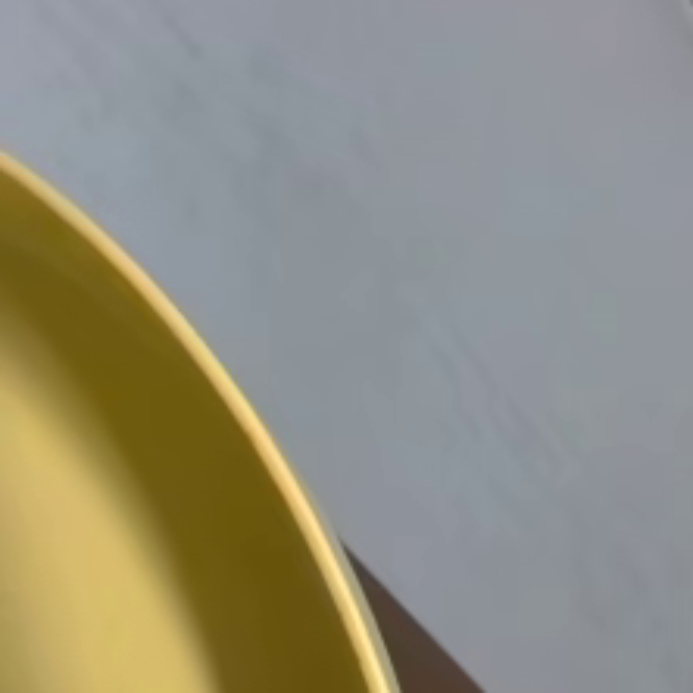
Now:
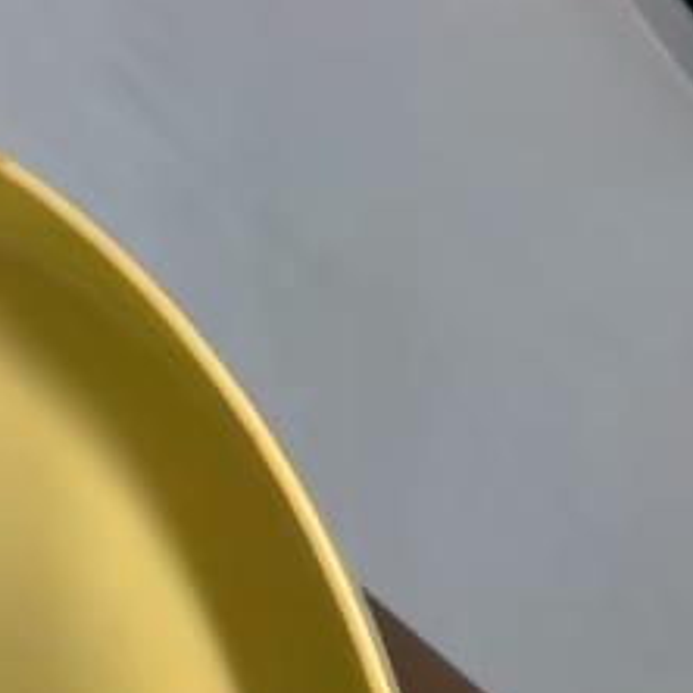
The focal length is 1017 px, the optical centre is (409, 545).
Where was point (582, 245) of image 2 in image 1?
[574, 199]
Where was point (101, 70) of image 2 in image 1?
out of view
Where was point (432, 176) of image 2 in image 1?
[431, 113]
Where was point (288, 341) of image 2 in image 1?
[269, 271]
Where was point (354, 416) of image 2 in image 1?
[329, 354]
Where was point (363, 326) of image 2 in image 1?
[347, 262]
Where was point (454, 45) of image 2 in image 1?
out of view
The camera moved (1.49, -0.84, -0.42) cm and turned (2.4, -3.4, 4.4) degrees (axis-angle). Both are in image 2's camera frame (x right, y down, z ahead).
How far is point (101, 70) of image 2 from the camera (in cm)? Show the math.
In image 1: out of view, so can't triangulate
Depth ≈ 52.6 cm
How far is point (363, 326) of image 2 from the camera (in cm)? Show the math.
In image 1: (347, 262)
Lens distortion: small
With the camera's turn undone = (347, 262) rotated by (-2.4, 3.4, -4.4) degrees = (388, 311)
Disparity in x = 388 - 363 = 25 px
Pixels from centre = 388 - 409 = -21 px
Depth = (focal length · move right - pixels from centre · move ahead) / disparity = (1017 · 1.49 - (-21) · (-0.42)) / 25 = (1515.33 - 8.82) / 25 = 1506.51 / 25 = 60.3 cm
